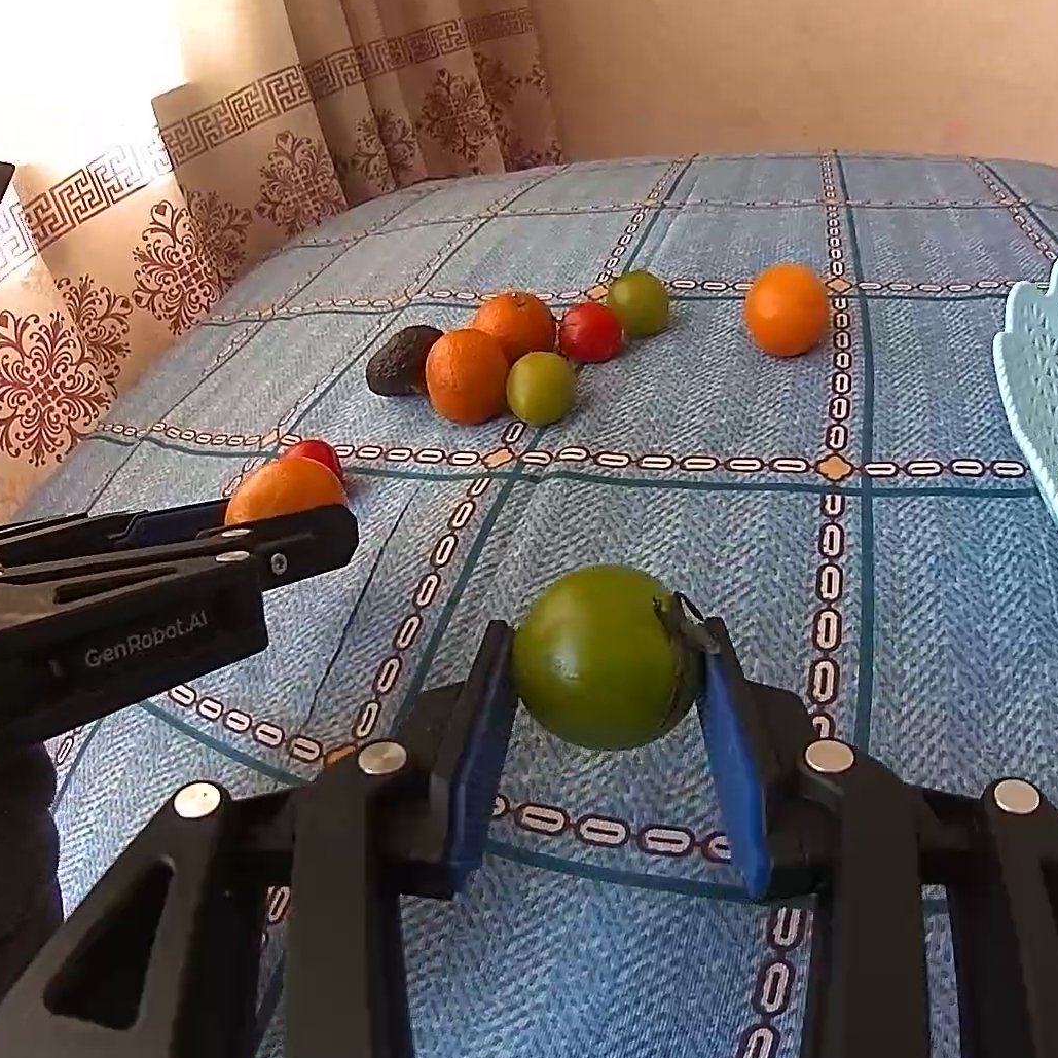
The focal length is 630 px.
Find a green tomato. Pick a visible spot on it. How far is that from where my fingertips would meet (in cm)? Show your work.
Where the fingertips would meet: pixel (611, 651), depth ≈ 12.9 cm
Green tomato: pixel (603, 656), depth ≈ 10.1 cm
Ahead = object depth - fingertip depth = 10.1 - 12.9 = -2.8 cm
Right of the fingertips ≈ -0.2 cm
Down from the fingertips ≈ -0.7 cm
Straight-line distance = sqrt(ahead^2 + right^2 + down^2) = sqrt((-2.8)^2 + (-0.2)^2 + (-0.7)^2) = 2.9 cm
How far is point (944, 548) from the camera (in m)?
0.173
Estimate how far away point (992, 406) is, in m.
0.207
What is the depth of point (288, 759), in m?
0.161
